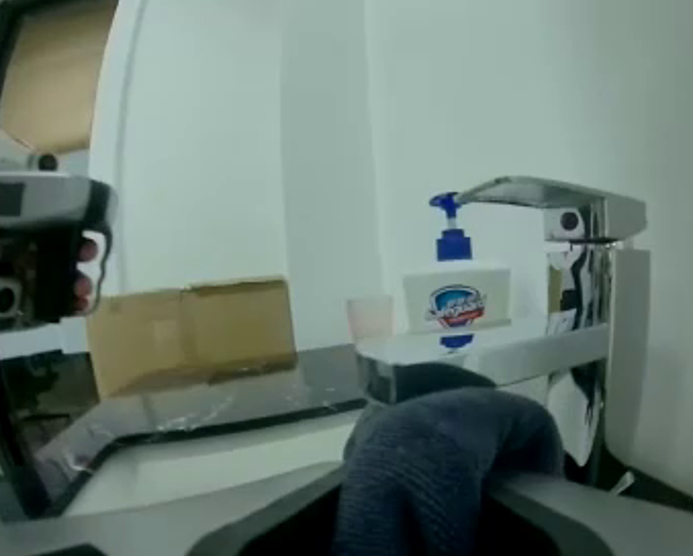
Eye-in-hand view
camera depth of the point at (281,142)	0.65 m.
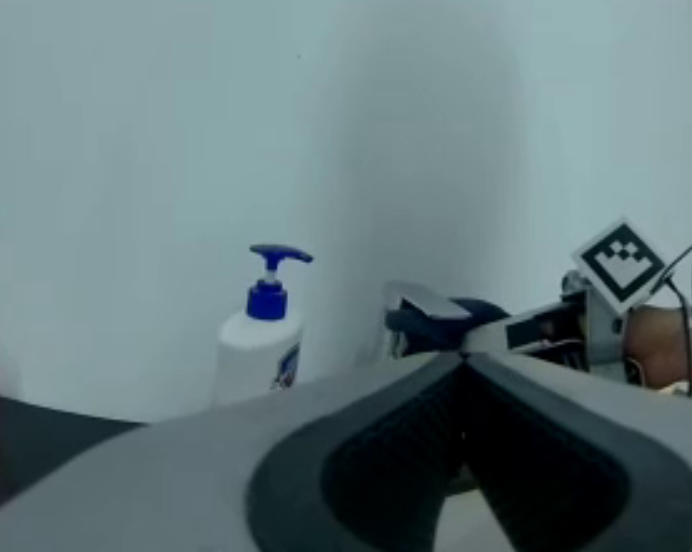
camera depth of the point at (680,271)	0.61 m.
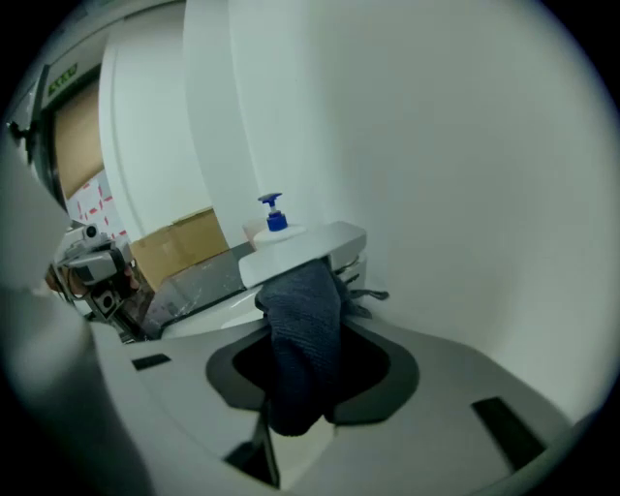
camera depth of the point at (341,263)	0.13 m.
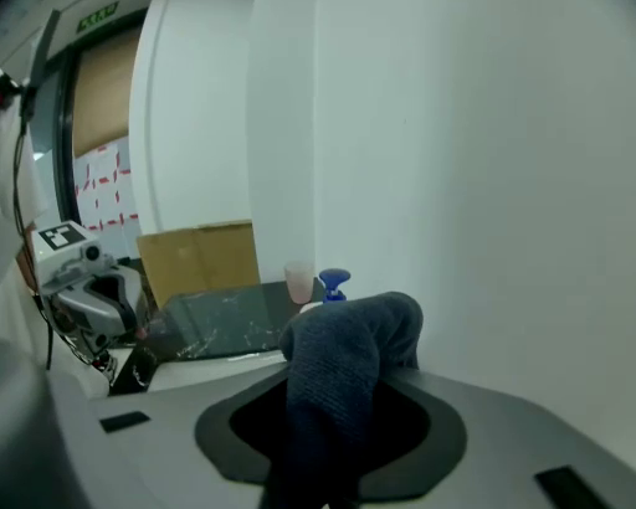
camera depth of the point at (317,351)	0.07 m.
